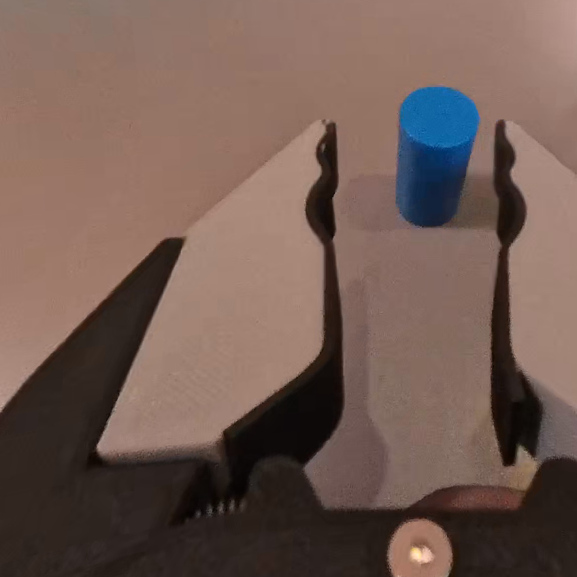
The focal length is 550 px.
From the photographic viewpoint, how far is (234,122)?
0.272 meters

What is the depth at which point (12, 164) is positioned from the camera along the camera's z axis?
276mm

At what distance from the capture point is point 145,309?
0.088 m

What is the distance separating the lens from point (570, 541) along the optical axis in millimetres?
52

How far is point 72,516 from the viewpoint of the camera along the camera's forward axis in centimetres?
6.8

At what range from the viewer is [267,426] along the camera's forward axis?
73mm

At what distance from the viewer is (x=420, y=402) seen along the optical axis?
21.1 centimetres

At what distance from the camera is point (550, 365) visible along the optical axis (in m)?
0.069
